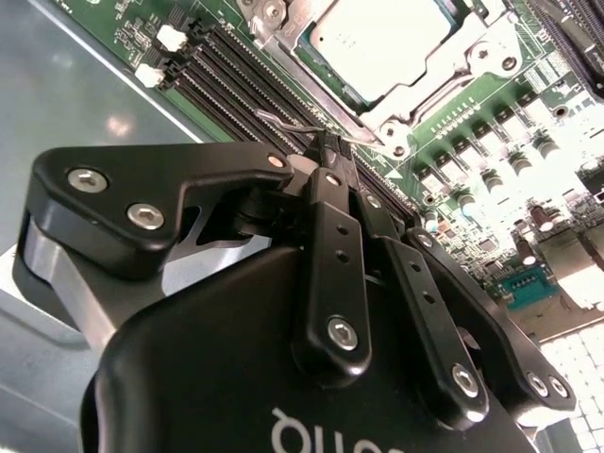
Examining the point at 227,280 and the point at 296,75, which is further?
the point at 296,75

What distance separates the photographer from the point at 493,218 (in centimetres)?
19.4

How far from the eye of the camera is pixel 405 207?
0.644 ft

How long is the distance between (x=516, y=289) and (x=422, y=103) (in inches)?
4.82

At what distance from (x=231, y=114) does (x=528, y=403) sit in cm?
16.1

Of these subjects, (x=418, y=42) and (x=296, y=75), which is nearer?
(x=418, y=42)

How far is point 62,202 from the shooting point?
6.7 cm

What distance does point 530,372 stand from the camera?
0.091 meters

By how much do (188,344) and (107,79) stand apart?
0.166 m

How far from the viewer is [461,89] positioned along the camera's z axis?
0.509 feet

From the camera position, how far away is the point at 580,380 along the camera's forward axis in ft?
0.545

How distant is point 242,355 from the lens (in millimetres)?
64

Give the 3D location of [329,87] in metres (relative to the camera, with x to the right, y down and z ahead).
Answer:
(0.013, -0.062, 0.168)

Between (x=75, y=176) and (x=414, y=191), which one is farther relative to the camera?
(x=414, y=191)

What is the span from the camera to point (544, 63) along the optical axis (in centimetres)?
14.9

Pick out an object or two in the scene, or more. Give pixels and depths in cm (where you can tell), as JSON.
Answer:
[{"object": "thin wire lever", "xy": [311, 127]}, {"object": "cpu", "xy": [382, 42], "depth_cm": 14.8}]

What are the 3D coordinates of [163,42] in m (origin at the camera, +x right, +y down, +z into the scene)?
(-0.055, -0.074, 0.151)

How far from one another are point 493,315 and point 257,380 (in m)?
0.076
